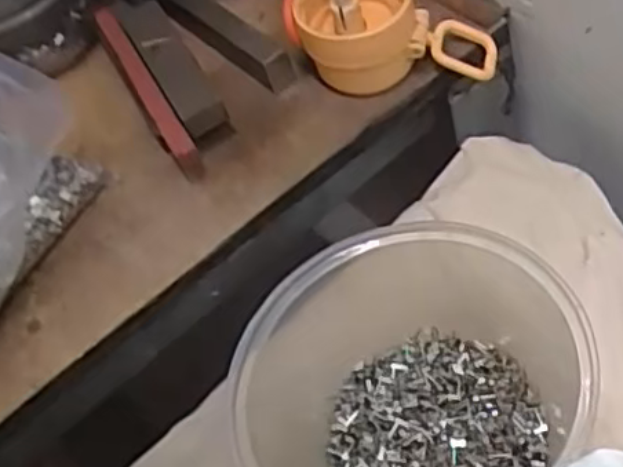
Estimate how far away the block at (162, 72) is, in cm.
46.4
